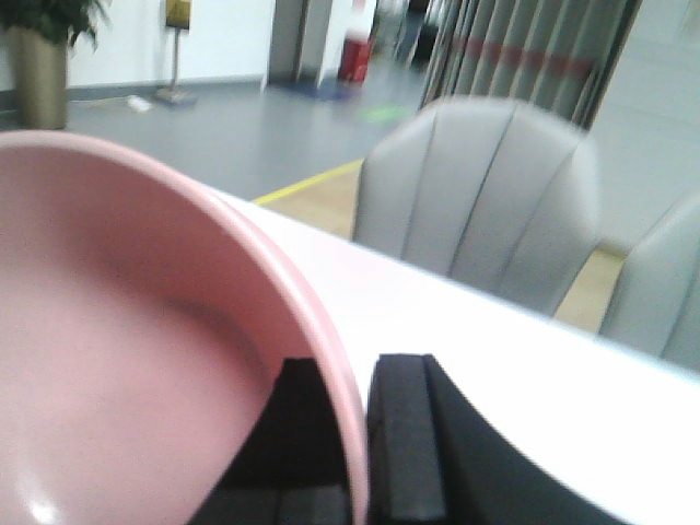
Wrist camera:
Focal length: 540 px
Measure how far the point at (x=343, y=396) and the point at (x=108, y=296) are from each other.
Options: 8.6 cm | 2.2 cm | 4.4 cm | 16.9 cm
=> 8.6 cm
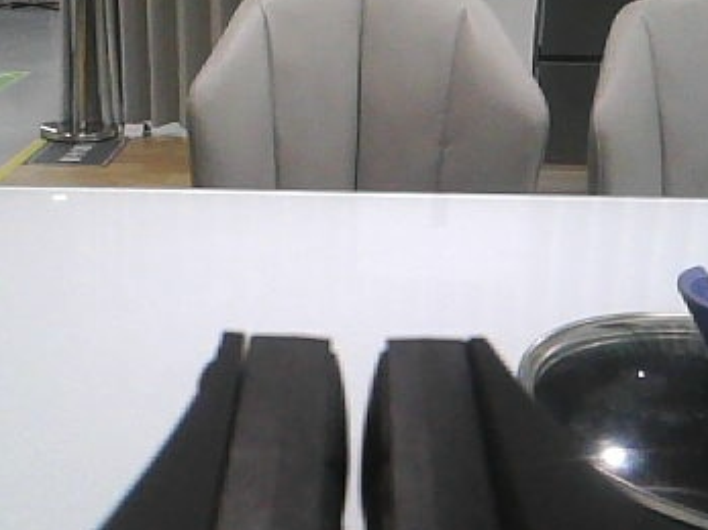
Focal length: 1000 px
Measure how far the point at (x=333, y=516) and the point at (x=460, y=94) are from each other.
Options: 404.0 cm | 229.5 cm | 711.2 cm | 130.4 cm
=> 130.4 cm
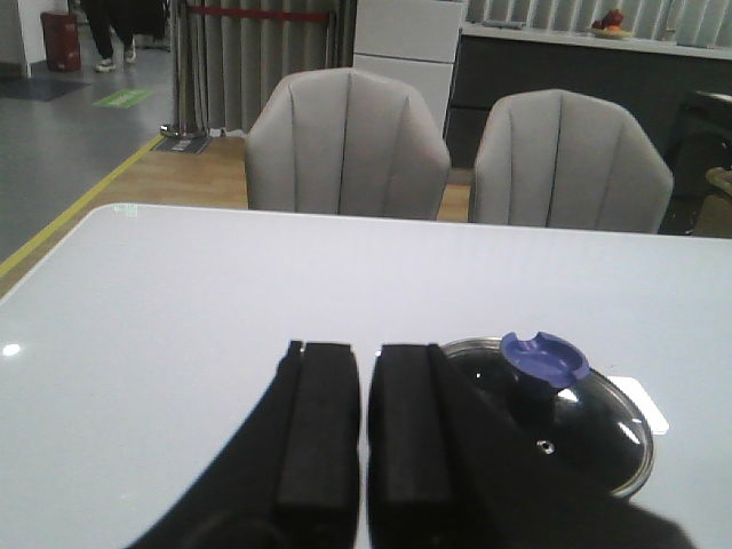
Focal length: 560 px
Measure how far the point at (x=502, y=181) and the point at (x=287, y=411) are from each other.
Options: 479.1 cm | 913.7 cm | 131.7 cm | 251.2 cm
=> 131.7 cm
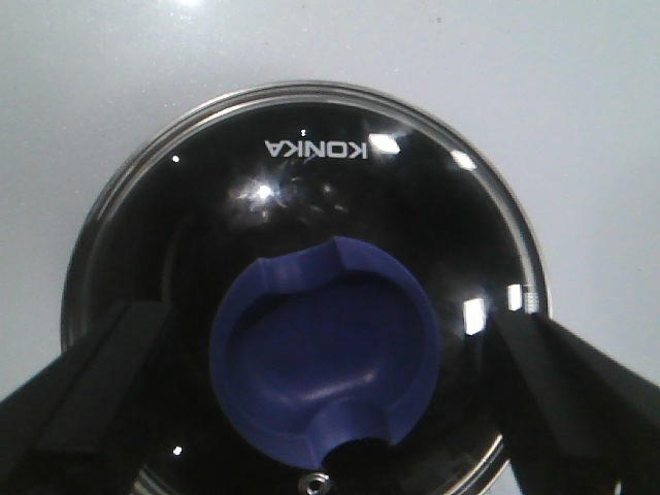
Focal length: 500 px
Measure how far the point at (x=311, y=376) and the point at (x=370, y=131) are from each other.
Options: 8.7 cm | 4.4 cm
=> 8.7 cm
